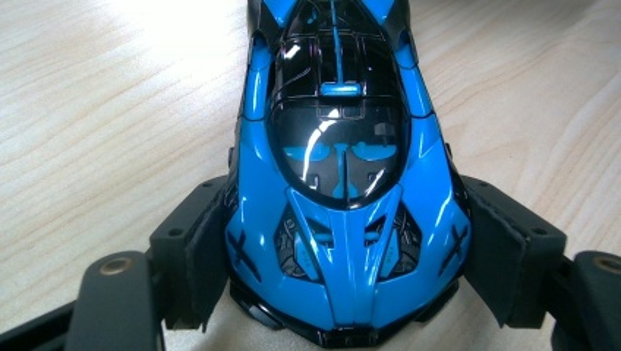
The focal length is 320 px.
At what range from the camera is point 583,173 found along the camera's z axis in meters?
0.120

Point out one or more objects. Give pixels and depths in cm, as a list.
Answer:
- car (344, 182): 7.8 cm

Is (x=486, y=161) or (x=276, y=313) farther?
(x=486, y=161)

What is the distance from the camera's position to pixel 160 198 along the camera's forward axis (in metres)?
0.115

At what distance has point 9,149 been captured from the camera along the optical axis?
0.412 ft

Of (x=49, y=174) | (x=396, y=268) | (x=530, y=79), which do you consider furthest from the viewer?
(x=530, y=79)

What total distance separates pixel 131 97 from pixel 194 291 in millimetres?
110

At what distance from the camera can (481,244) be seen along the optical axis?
3.01 inches

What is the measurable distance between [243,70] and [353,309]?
0.118m

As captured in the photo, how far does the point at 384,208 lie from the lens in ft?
0.250

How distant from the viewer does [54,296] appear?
9.8cm

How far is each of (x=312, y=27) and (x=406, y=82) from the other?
0.106ft

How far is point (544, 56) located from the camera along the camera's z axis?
0.502 feet

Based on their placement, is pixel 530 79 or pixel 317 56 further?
pixel 530 79

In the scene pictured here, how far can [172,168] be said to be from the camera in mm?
121

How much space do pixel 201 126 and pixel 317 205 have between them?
77 mm

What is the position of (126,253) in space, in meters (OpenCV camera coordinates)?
(-0.038, 0.016, 0.065)

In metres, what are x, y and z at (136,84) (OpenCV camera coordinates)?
(-0.079, -0.042, 0.144)
